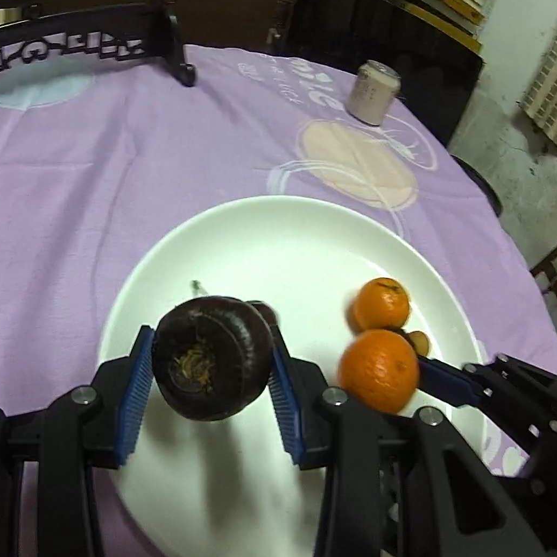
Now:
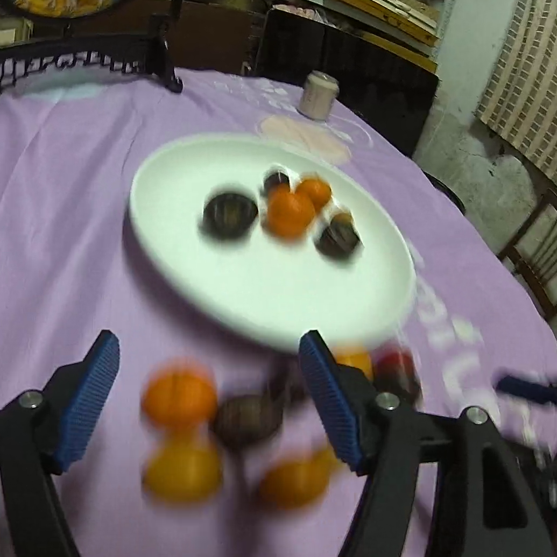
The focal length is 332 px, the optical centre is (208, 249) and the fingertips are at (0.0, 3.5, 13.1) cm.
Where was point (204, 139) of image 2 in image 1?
[230, 202]
